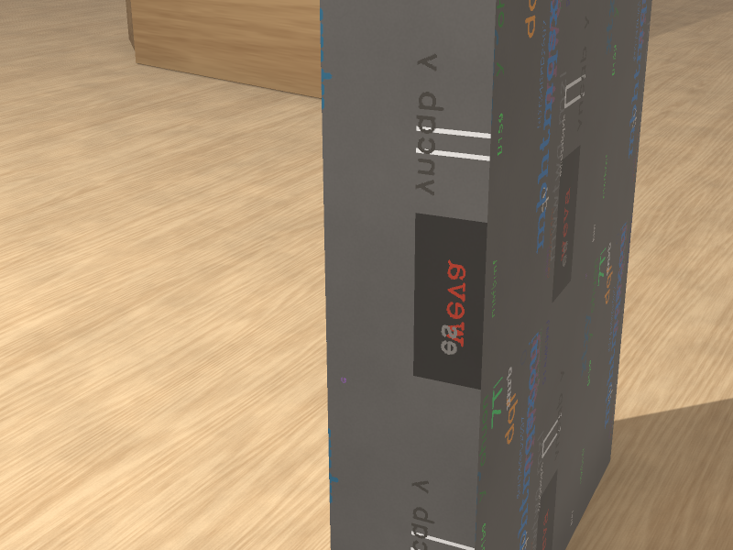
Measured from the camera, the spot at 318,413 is 59.3 centimeters away.
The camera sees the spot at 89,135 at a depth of 122.4 centimeters.
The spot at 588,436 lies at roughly 48.1 centimeters from the camera.
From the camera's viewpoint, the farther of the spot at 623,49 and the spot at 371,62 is the spot at 623,49.
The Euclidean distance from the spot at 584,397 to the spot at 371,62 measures 21.7 centimeters.
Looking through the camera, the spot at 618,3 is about 40.3 centimeters away.
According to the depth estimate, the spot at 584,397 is 45.8 centimeters from the camera.
